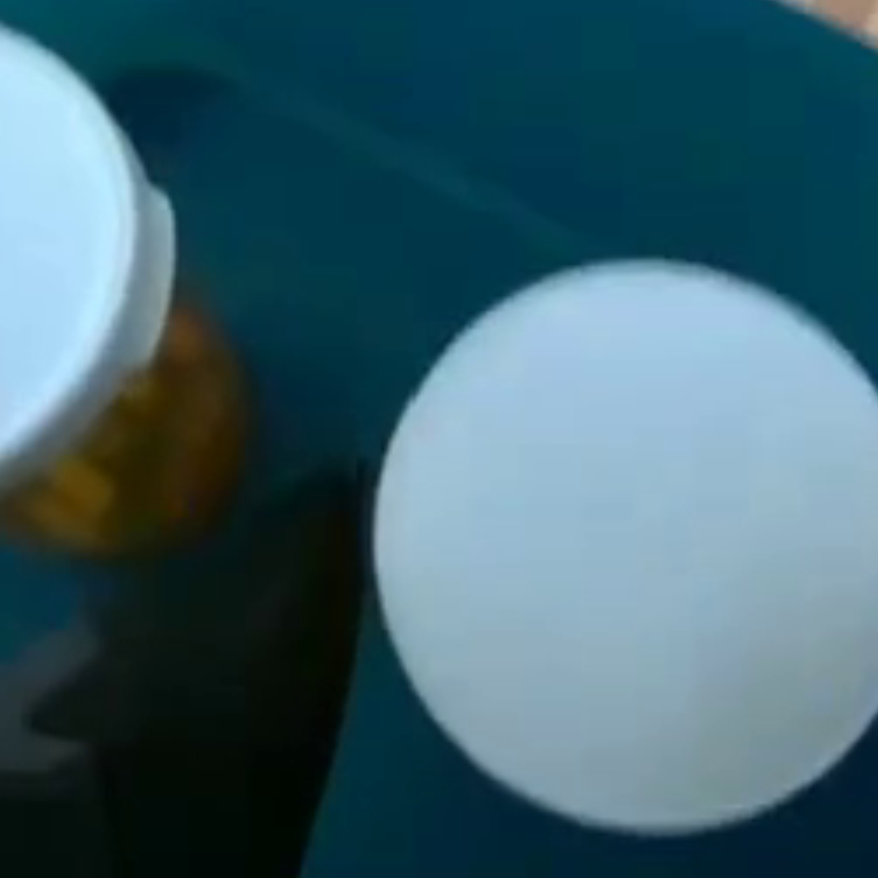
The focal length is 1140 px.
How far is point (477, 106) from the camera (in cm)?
15.7
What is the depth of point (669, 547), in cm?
9.4
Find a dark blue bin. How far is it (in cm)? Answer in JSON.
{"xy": [519, 99], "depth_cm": 15.0}
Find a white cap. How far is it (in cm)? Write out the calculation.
Pixel: (652, 550)
Edge pixels: (650, 264), (650, 830)
Apparent span = 830 - 264 = 566 px
True span ~ 4.7 cm
Distance from the camera = focal length * true span / apparent span = 1140 * 4.7 / 566 = 9.5 cm
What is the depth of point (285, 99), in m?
0.177
